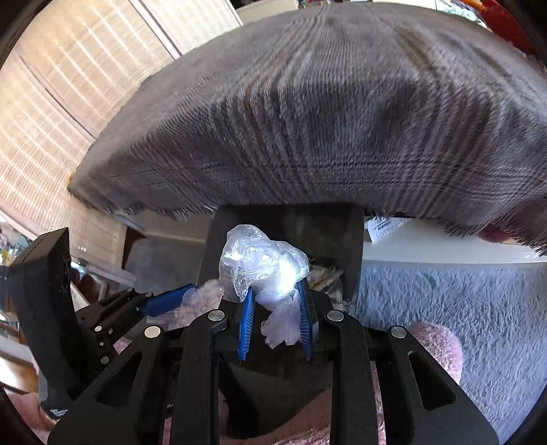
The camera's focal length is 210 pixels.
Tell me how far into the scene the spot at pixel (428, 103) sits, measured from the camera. 7.0 cm
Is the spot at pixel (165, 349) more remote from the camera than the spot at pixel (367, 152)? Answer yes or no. No
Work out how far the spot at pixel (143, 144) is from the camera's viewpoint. 15.9 cm
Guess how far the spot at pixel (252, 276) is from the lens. 9.4 cm
